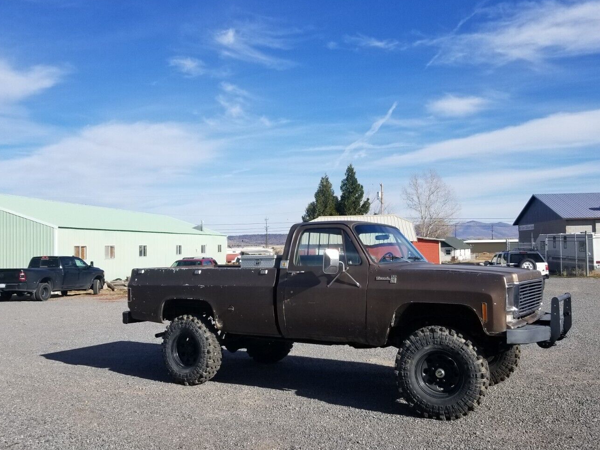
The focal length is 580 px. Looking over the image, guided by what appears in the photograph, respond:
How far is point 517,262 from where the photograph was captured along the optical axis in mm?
31367

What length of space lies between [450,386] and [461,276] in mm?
1191

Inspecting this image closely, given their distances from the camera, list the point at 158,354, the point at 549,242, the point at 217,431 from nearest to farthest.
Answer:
the point at 217,431 < the point at 158,354 < the point at 549,242

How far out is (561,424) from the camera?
5.70 meters

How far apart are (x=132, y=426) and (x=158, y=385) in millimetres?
1876

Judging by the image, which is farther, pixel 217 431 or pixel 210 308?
pixel 210 308

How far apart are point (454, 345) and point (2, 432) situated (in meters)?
4.64

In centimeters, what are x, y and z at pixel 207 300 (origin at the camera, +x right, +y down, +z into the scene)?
(-122, 100, 777)

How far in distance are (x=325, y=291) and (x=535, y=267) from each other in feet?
85.9

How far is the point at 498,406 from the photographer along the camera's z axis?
6.43 m

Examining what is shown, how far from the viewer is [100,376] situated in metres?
8.41

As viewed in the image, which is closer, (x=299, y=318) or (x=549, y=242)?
(x=299, y=318)

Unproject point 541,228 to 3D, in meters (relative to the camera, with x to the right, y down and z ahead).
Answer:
(22.07, 0.31, 52.88)

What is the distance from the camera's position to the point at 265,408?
258 inches

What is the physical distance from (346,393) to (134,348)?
5364mm

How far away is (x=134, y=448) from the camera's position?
528 centimetres

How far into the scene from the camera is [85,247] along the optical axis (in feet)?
118

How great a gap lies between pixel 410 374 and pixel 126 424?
302 centimetres

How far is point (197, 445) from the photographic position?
534 cm

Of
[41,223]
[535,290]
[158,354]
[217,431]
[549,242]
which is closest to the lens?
[217,431]

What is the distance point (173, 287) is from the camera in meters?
8.11

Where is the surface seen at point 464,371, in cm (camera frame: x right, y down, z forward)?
(172, 153, 602)

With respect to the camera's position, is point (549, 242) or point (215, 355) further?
point (549, 242)
